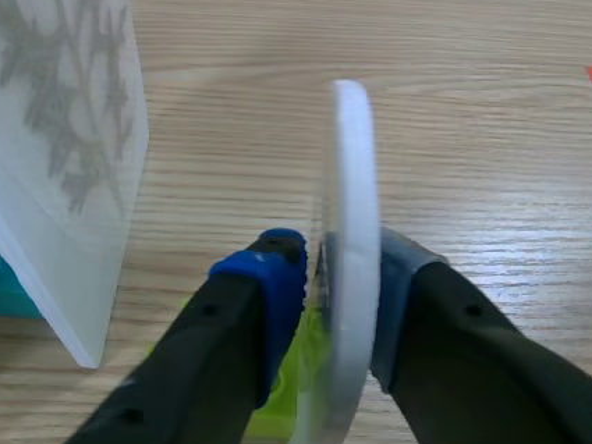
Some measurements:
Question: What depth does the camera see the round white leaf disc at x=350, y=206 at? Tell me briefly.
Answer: Estimated at 4 inches.

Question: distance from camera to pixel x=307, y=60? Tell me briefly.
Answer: The camera is 9 inches from pixel x=307, y=60.

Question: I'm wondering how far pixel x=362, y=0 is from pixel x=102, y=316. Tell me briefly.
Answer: 7 inches or so.

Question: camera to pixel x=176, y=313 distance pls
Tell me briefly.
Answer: Close to 6 inches.

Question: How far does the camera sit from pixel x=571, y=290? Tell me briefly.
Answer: Estimated at 7 inches.

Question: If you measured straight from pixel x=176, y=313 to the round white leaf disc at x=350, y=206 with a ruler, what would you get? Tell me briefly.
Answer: I'd say 3 inches.

